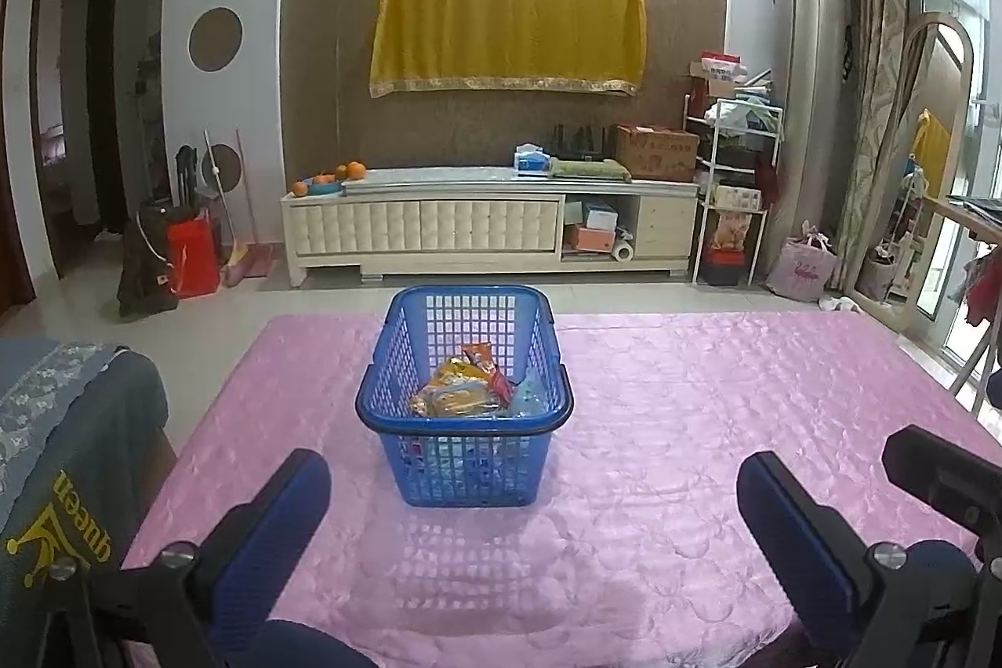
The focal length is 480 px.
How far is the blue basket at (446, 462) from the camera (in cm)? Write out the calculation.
Real size ~ 18.0 cm
Edge pixels: (357, 395), (572, 395)
Size in the image = 572 - 357 = 215 px
Depth = focal length * real size / size in the image = 480 * 18.0 / 215 = 40.2 cm
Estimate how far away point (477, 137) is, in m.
1.999
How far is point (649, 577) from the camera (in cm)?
36.5
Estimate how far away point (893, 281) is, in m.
2.246
